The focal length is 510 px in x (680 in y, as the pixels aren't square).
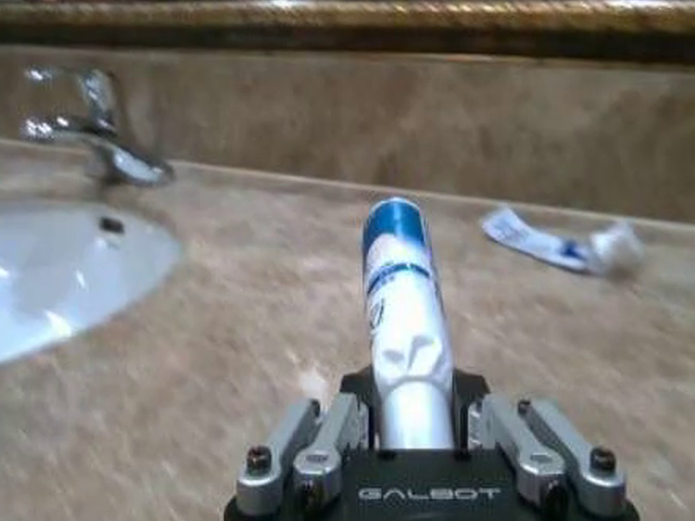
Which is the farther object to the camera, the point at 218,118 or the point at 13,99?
the point at 13,99

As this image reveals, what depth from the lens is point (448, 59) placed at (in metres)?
0.587

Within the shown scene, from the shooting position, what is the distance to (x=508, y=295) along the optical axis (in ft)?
1.460

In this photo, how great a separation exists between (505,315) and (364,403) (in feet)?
0.848

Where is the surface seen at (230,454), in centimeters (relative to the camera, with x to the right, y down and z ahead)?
(-7.0, 8.7, 32.1)

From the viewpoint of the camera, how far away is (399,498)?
0.418 ft

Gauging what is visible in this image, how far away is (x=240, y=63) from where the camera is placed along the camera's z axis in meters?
0.707

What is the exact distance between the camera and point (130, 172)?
2.359 feet

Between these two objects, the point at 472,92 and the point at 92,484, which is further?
the point at 472,92

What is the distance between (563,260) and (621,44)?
0.187 meters

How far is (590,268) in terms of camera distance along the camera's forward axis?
46.0cm

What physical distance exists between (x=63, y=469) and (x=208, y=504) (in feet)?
0.314

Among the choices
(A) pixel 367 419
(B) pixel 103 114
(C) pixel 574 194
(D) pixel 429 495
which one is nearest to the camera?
(D) pixel 429 495

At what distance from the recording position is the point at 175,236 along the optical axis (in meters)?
0.599

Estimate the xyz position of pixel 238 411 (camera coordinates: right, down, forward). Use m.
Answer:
(-0.071, 0.075, 0.351)

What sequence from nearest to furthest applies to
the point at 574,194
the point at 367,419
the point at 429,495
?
the point at 429,495 < the point at 367,419 < the point at 574,194

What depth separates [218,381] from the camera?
0.376 meters

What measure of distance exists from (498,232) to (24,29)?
823 millimetres

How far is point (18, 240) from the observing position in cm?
70.1

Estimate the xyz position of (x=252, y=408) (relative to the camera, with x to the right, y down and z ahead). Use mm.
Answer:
(-62, 74, 352)

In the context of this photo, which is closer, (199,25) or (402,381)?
(402,381)

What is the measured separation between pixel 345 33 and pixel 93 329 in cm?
37.7

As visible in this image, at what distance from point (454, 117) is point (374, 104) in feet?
0.340
